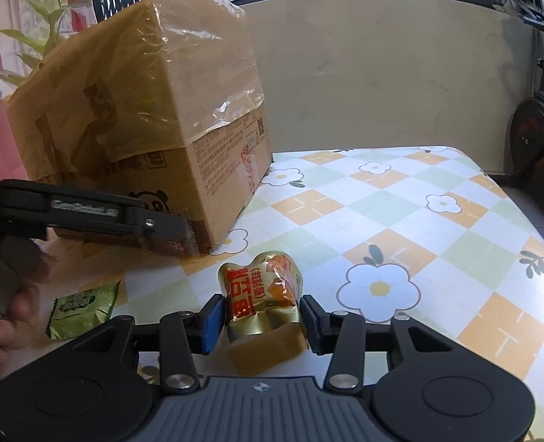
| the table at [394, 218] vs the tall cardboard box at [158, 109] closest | The tall cardboard box. |
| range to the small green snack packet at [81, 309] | 174 mm. |
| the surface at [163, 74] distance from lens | 160 mm. |
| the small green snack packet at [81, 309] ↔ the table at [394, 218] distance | 283 mm. |
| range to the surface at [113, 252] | 271 mm. |
